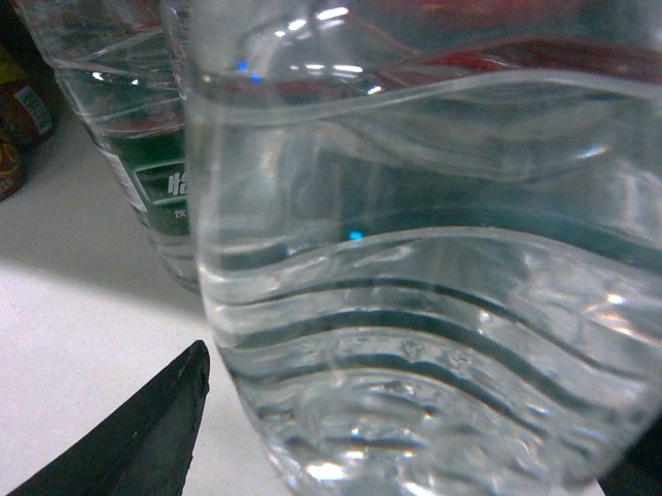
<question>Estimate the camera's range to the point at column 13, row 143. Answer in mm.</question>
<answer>Approximately 304 mm.</answer>
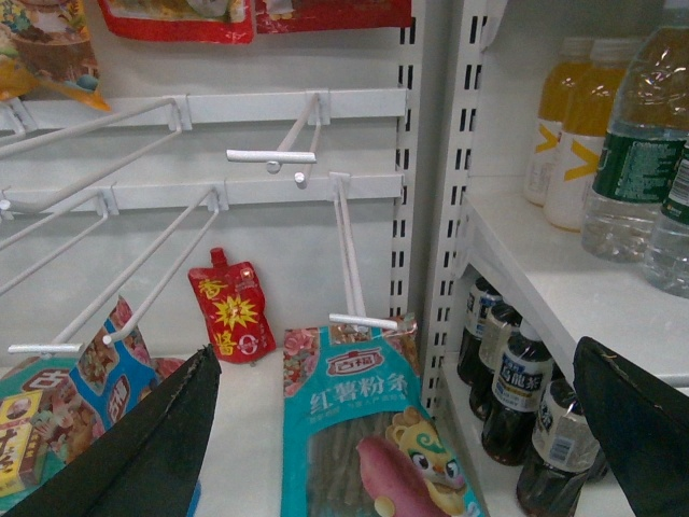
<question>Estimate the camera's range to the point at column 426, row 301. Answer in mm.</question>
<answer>Approximately 681 mm.</answer>
